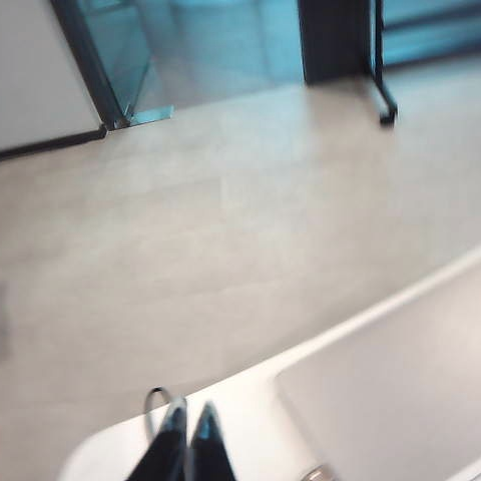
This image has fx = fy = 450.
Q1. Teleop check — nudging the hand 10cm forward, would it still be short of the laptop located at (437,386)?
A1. Yes

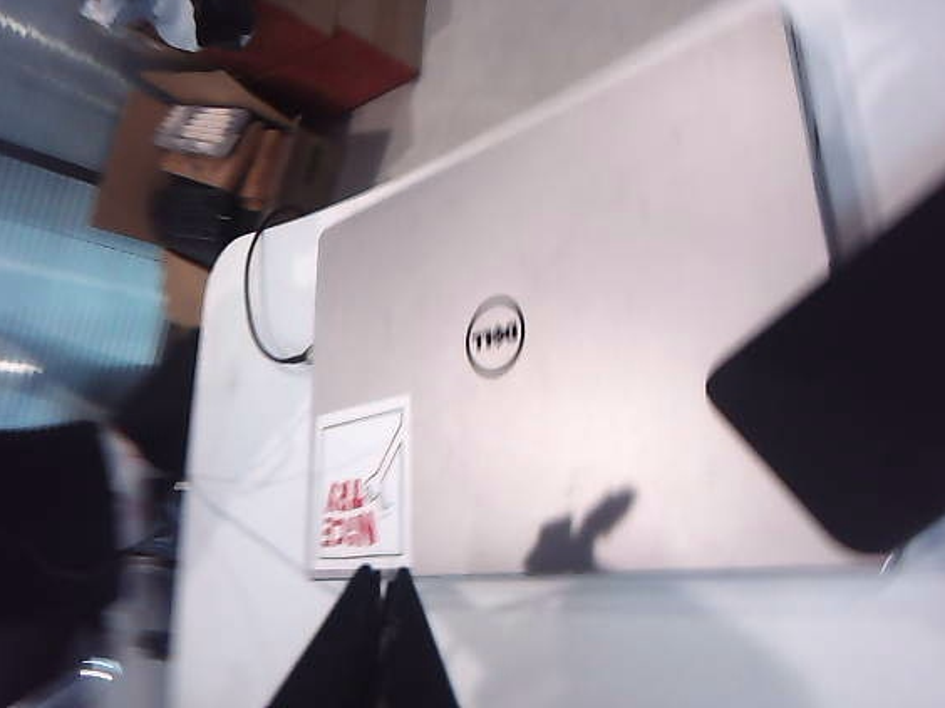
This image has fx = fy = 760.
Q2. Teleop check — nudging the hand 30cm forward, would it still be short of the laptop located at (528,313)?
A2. No

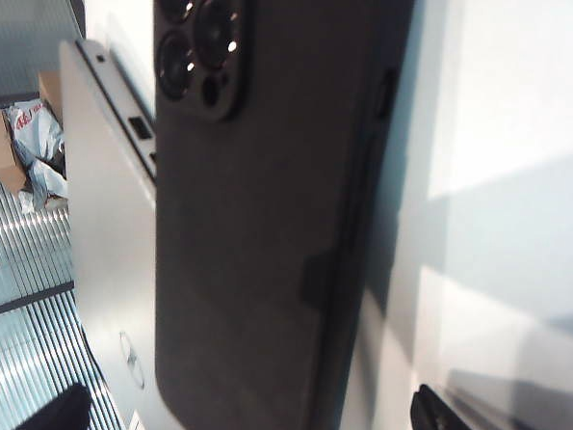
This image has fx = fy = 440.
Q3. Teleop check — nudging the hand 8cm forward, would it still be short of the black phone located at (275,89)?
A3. No

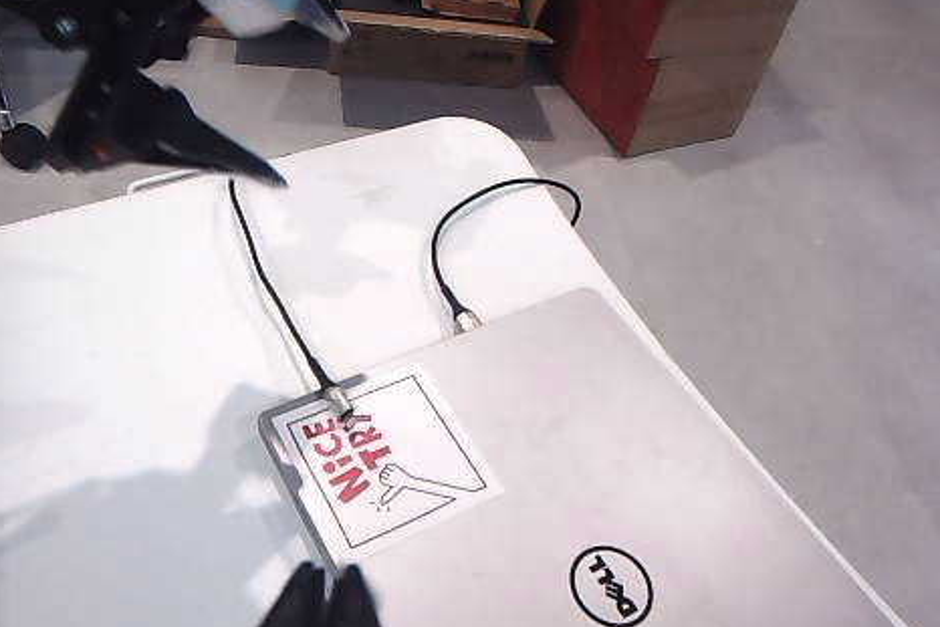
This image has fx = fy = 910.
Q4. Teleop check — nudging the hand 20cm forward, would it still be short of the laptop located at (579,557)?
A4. Yes

